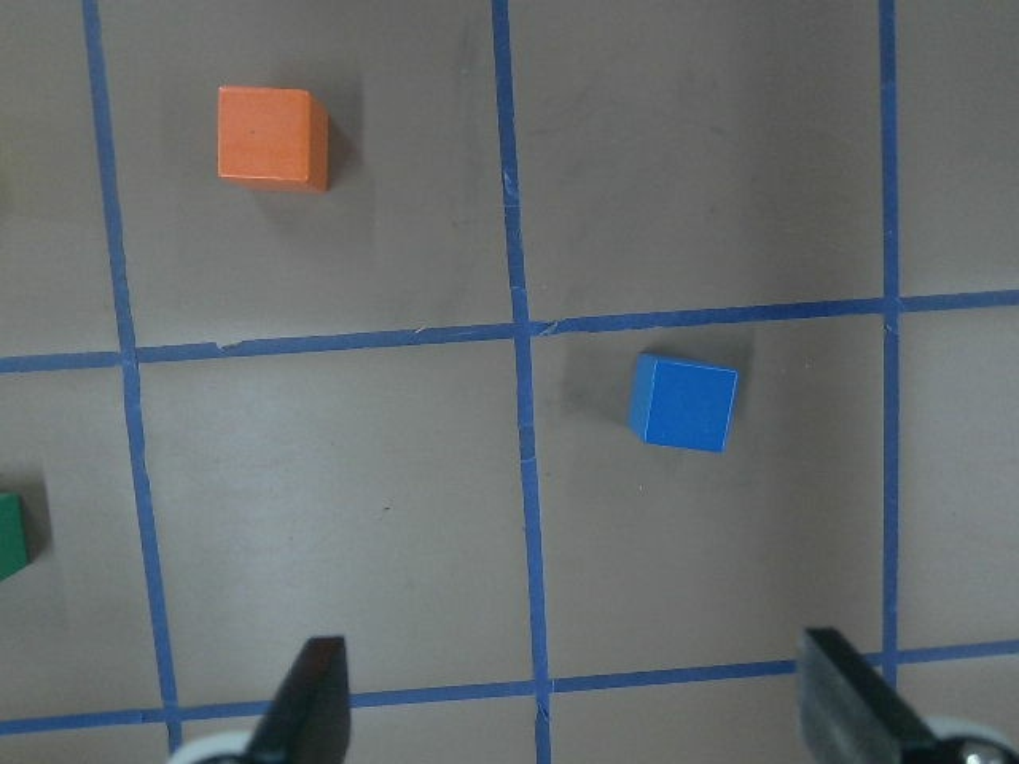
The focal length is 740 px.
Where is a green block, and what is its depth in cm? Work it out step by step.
Location: (11, 529)
Edge pixels: (14, 495), (14, 573)
Span in pixels = 573 − 495 = 78 px
Physical span ≈ 4.8 cm
Distance = focal length × physical span / span in pixels = 740 × 4.8 / 78 = 45.5 cm
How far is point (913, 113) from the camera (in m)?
0.455
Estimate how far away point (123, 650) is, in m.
0.480
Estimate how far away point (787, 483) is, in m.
0.481
